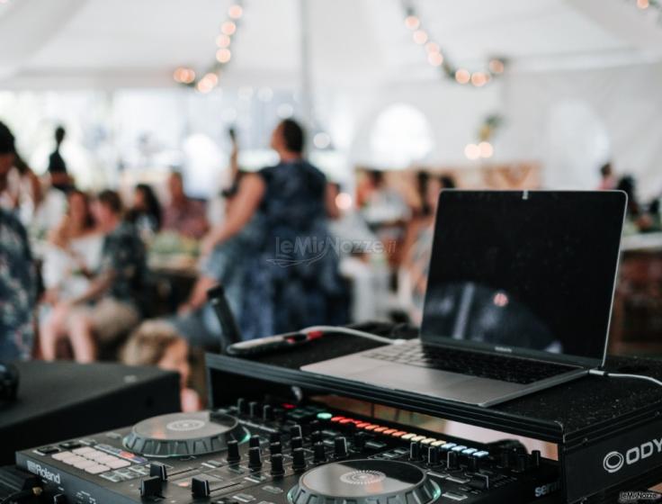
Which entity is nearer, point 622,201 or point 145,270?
point 622,201

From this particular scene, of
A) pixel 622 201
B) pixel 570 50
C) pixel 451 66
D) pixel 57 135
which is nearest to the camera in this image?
pixel 622 201

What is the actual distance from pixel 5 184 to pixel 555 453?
85.3 inches

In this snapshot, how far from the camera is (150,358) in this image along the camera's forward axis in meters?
3.82

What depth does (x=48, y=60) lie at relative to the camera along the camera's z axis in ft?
18.8

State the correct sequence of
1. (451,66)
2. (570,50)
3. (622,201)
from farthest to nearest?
1. (570,50)
2. (451,66)
3. (622,201)

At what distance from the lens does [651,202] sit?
5.31 m

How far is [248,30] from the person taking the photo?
20.8 feet

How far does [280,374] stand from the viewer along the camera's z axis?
1.16 m

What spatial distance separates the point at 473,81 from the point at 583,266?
471 cm

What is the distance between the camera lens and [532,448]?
1046mm

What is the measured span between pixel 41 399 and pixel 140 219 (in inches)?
127

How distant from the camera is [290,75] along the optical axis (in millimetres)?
6770

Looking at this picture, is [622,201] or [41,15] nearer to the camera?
[622,201]

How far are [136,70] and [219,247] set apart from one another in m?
3.11

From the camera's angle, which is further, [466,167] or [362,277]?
[466,167]

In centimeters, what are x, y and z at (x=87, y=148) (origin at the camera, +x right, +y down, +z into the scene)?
(-165, -70, 587)

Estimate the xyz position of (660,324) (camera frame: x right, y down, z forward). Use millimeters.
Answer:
(1897, 417, 4977)

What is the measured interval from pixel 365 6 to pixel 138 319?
3.51 m

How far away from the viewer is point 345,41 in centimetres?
682

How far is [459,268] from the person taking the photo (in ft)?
4.08

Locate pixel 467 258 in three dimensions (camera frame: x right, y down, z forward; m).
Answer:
(0.19, 0.01, 1.24)

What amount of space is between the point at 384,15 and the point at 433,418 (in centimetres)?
576
